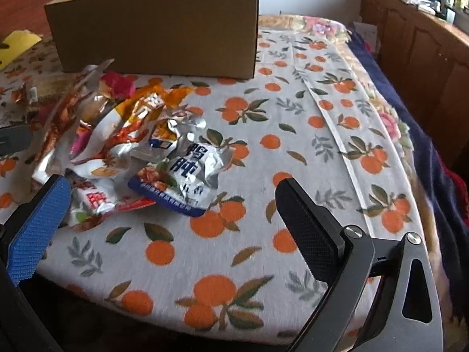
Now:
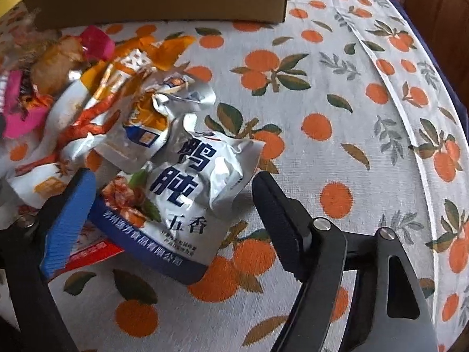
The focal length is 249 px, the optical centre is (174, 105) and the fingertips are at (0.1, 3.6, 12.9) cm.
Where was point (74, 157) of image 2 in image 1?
[119, 154]
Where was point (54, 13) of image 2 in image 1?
[81, 61]
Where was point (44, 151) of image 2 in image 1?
[90, 152]
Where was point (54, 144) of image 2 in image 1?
[101, 147]
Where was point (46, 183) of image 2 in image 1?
[98, 170]
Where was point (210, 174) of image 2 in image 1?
[205, 161]
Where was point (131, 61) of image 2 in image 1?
[150, 100]
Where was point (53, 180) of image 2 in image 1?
[102, 168]
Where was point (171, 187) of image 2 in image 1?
[182, 168]
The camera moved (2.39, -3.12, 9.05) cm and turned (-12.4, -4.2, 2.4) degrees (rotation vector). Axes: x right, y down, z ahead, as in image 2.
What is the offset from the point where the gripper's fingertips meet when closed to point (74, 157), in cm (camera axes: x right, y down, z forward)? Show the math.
Same point in image 1: (119, 154)
Lens distortion: small
Without the rotation = (119, 154) rotated by (12.4, 4.2, -2.4) degrees = (140, 101)
Disparity in x = 140 - 74 = 66 px
Pixels from centre = 140 - 174 = -34 px
Depth = (focal length * move right - pixels from centre * move ahead) / disparity = (249 * 2.39 - (-34) * 9.05) / 66 = (595.11 - (-307.7)) / 66 = 902.81 / 66 = 13.7 cm
Right of the camera ≈ -5.9 cm
Down from the camera ≈ 3.1 cm
From the fingertips = (right, down, depth) - fingertips = (-5.9, 3.1, 13.7) - (0.1, 3.6, 12.9) = (-6.0, -0.5, 0.8) cm
Would the fingertips close on that exact spot? no
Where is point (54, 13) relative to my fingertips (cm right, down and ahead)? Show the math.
Same point in image 1: (81, 61)
Lens distortion: too large to triangulate
Depth by eye ≈ 26.5 cm
Right of the camera ≈ -14.6 cm
Down from the camera ≈ -11.2 cm
From the fingertips = (right, down, depth) - fingertips = (-14.6, -11.2, 26.5) - (0.1, 3.6, 12.9) = (-14.7, -14.8, 13.6) cm
Would the fingertips close on that exact spot? no
